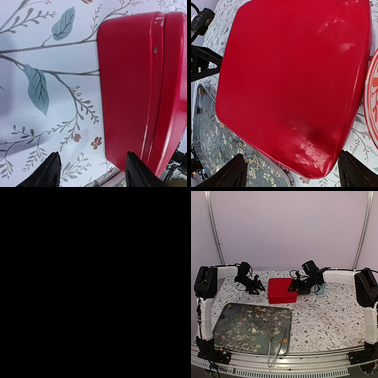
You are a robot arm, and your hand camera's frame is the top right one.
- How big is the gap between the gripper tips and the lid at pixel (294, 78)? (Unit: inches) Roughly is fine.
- 3 inches
